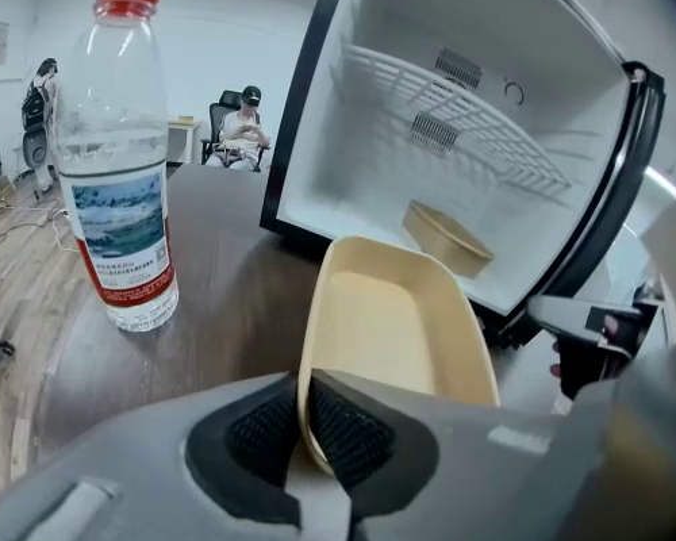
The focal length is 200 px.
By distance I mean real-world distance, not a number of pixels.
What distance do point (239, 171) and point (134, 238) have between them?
0.554 m

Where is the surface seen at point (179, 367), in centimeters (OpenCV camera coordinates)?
(-11.5, 7.4, 11.6)

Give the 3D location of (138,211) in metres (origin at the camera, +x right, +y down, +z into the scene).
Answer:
(-0.103, -0.032, 0.075)

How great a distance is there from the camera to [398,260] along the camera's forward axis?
18.3 centimetres

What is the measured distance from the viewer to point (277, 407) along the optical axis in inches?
3.09

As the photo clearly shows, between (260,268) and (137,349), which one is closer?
(137,349)

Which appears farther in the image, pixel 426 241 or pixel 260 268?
pixel 426 241

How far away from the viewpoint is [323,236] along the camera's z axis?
10.06 inches

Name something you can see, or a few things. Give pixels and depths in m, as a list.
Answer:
- open mini fridge [340,88]: 0.224 m
- shallow beige container [388,329]: 0.164 m

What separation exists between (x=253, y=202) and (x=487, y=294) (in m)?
0.448

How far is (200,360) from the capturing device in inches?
5.04

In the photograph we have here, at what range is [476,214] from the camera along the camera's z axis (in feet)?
1.350

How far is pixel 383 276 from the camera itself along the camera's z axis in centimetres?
19.2

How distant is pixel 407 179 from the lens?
39.6 cm

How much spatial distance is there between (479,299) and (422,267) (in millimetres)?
171

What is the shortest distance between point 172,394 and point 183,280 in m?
0.116

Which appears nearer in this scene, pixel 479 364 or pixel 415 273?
pixel 479 364

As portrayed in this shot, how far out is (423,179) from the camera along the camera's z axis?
393 mm
